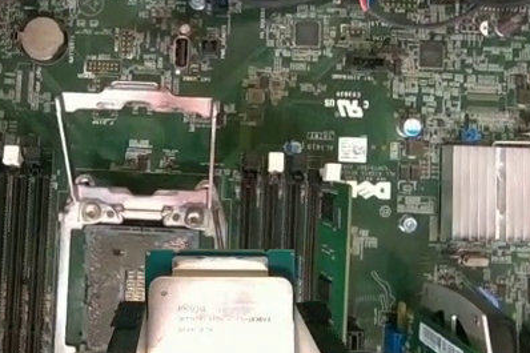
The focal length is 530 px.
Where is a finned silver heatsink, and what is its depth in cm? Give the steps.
Position in the image: (496, 187)
Edges: (496, 147), (496, 240)
Size in pixels = 240 − 147 = 93 px
True size ≈ 4.1 cm
Depth = focal length × true size / size in pixels = 530 × 4.1 / 93 = 23.4 cm
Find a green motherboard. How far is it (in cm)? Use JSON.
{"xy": [348, 120], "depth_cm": 24.4}
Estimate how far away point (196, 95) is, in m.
0.246
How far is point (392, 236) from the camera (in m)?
0.240
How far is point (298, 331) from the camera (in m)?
0.146
